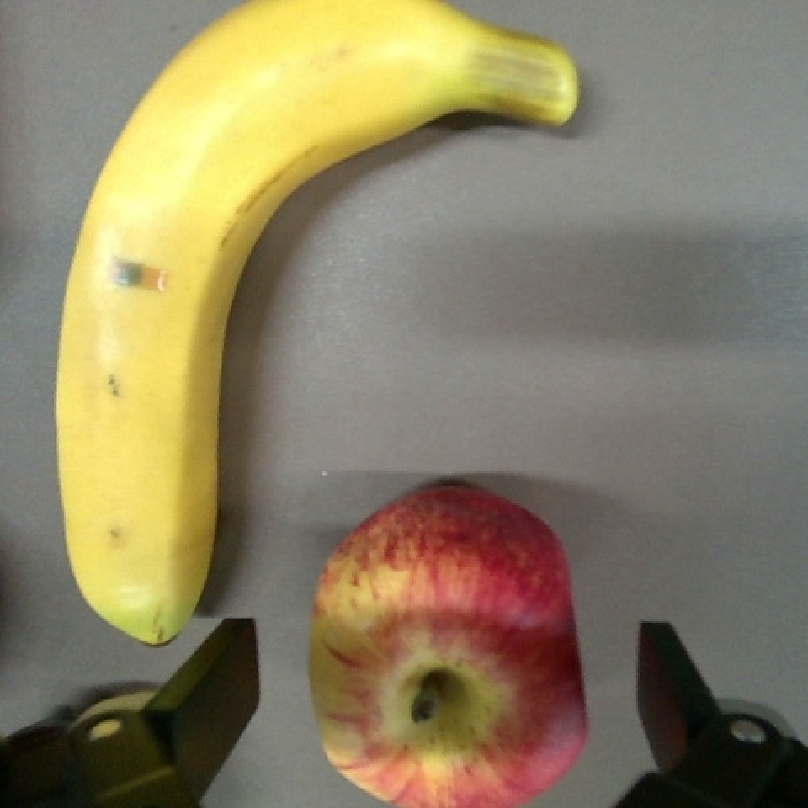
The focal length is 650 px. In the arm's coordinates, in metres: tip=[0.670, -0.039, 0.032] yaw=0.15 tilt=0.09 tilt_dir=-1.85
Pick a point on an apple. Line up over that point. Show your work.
Apple: at (448, 647)
Going straight down, the gripper lands at: (447, 657)
Gap right in the picture ≈ 0.004 m
Gap up in the picture ≈ 0.018 m
Picture right, in the arm's axes = (cos(yaw), sin(yaw)) = (cos(0.15), sin(0.15)) = (0.989, 0.149)
Picture up, in the arm's axes = (-sin(yaw), cos(yaw)) = (-0.149, 0.989)
Move = gap right * picture right + gap up * picture up = 0.004 * (0.989, 0.149) + 0.018 * (-0.149, 0.989) = (0.001, 0.018) m
Goal = tip + move = (0.670, -0.039) + (0.001, 0.018) = (0.671, -0.021) m
Length of the move = sqrt(0.001^2 + 0.018^2) = 0.018 m
Lined up already (within 0.02 m)? 0.018 < 0.02, so yes
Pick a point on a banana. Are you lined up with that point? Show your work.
Banana: at (221, 280)
Going straight down, the gripper lands at: (447, 657)
Gap right in the picture ≈ -0.052 m
Gap up in the picture ≈ 0.095 m
Picture right, in the arm's axes = (cos(yaw), sin(yaw)) = (cos(0.15), sin(0.15)) = (0.989, 0.149)
Picture up, in the arm's axes = (-sin(yaw), cos(yaw)) = (-0.149, 0.989)
Move = gap right * picture right + gap up * picture up = -0.052 * (0.989, 0.149) + 0.095 * (-0.149, 0.989) = (-0.066, 0.086) m
Goal = tip + move = (0.670, -0.039) + (-0.066, 0.086) = (0.604, 0.047) m
Length of the move = sqrt((-0.066)^2 + 0.086^2) = 0.108 m
Lined up (within 0.02 m)? 0.108 >= 0.02, so no
